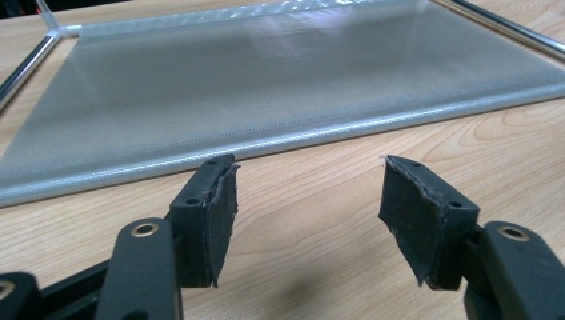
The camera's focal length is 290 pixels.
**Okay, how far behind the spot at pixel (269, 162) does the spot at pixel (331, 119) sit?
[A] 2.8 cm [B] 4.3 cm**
[A]

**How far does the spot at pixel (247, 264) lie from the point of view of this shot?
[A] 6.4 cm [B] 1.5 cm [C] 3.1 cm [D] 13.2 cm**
[D]

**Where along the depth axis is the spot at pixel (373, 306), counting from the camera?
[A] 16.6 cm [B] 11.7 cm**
[B]

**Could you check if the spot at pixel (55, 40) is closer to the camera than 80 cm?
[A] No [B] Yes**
[B]

